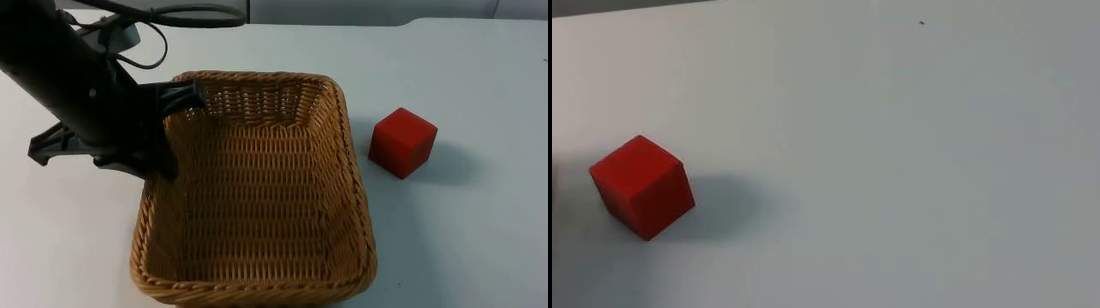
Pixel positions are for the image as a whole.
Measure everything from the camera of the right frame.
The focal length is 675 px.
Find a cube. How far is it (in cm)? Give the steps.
Pixel: (641, 186)
Endpoints: (617, 149), (672, 223)
Size in pixels = sqrt((672 - 617)**2 + (223 - 149)**2) = 92 px
Actual size ~ 6.9 cm
Depth = focal length * actual size / size in pixels = 675 * 6.9 / 92 = 50.6 cm
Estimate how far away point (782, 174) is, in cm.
55.4
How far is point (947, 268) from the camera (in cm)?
47.8
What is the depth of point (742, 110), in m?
0.61
